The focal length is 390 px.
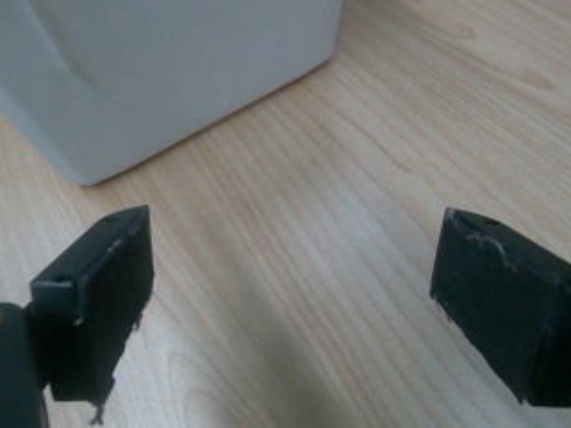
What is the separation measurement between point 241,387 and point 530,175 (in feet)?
0.512

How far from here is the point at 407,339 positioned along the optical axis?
14.8 centimetres

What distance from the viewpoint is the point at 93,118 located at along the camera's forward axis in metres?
0.144

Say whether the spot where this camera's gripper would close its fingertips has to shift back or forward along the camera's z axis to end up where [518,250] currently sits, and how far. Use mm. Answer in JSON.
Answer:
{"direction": "back", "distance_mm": 36}

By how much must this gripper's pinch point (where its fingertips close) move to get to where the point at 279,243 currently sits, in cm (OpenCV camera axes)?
(-0.3, 0.6, 5.4)

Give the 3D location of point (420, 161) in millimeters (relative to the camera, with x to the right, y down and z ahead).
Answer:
(63, -25, 187)

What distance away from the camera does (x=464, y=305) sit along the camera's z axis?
8.9 centimetres

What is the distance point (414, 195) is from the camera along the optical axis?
0.178m

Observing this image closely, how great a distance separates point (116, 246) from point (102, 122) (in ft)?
0.308

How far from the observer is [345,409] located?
5.37 inches

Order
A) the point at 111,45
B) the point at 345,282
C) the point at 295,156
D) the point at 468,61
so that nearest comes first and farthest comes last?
the point at 111,45 < the point at 345,282 < the point at 295,156 < the point at 468,61

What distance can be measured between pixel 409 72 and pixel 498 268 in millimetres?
164

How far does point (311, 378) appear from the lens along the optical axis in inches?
5.55

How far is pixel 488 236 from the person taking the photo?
0.082 meters

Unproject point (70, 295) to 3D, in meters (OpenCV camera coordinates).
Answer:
(-0.035, 0.013, 0.061)

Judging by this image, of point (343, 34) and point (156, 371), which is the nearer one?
point (156, 371)

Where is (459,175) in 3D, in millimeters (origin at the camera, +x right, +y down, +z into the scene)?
(79, -18, 183)

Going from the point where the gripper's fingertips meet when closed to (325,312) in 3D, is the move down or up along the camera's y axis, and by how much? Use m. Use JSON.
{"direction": "down", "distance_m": 0.032}

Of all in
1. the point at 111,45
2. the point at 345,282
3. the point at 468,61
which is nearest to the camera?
the point at 111,45

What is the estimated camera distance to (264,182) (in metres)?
0.181

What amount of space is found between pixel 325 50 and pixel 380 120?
0.046 meters

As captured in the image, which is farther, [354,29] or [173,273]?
[354,29]

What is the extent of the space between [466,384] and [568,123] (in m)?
0.138

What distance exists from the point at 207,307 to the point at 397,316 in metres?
0.073

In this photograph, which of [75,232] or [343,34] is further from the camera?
[343,34]

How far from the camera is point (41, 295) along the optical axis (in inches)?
2.39

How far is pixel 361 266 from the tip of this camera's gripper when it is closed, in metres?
0.060
